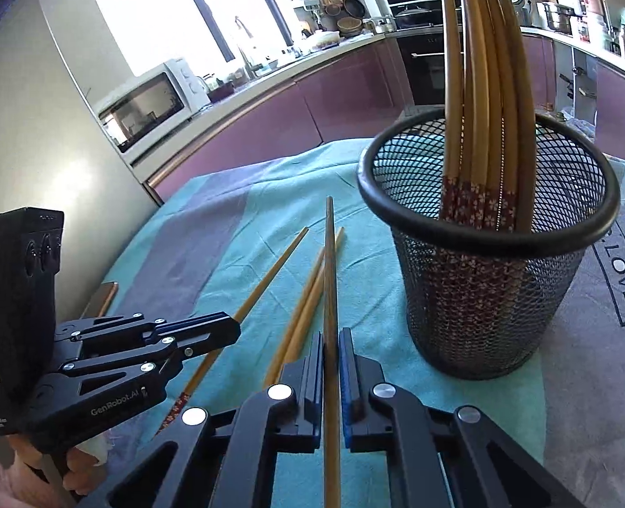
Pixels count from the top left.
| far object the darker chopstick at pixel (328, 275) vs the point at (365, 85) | the point at (365, 85) |
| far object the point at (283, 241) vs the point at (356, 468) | the point at (283, 241) |
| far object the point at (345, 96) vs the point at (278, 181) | the point at (345, 96) |
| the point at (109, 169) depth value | 413 mm |
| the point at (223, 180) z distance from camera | 414 mm |
